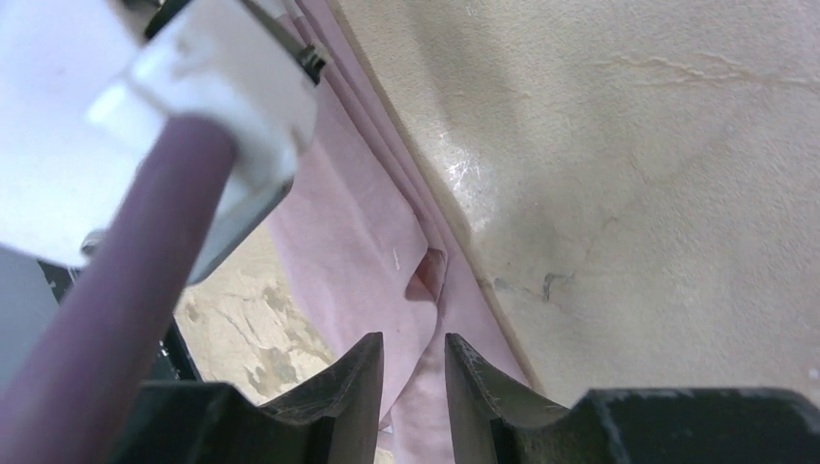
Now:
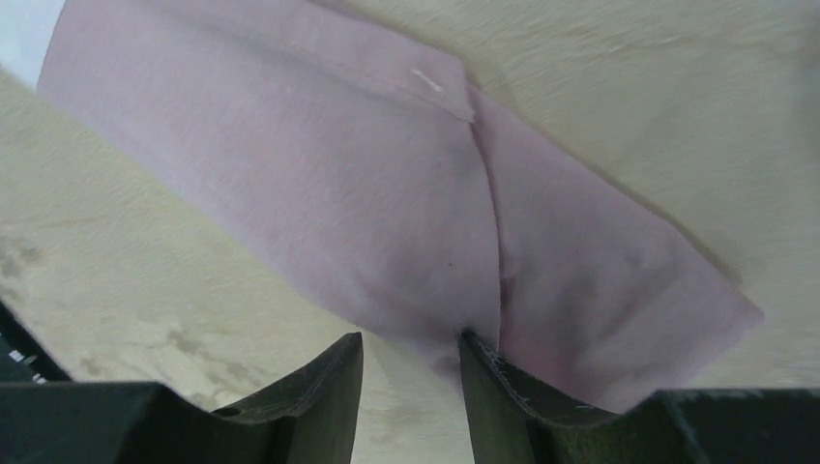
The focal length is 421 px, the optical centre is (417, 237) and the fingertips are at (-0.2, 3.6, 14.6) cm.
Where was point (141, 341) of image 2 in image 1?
[239, 293]
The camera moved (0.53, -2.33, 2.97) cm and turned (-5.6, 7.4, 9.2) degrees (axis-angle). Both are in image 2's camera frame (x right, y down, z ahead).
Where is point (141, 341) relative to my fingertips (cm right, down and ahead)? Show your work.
Same point in image 1: (239, 293)
Lens distortion: small
With the camera's turn undone = (239, 293) rotated by (5.6, -7.4, -9.2) degrees = (182, 288)
Disparity in y = 288 - 341 = -53 px
Pixels from centre = 288 - 237 = 51 px
Depth = (focal length * move down - pixels from centre * move ahead) / disparity = (421 * (-2.33) - 51 * 2.97) / (-53) = (-980.93 - 151.47) / (-53) = -1132.4 / (-53) = 21.4 cm
Right of the camera ~ -14.3 cm
Down from the camera ~ 5.3 cm
Offset = (right, down, depth) - fingertips = (-14.3, 5.3, 21.4) - (-0.2, 3.6, 14.6) = (-14.1, 1.7, 6.8) cm
Would closing now pinch that exact spot? no
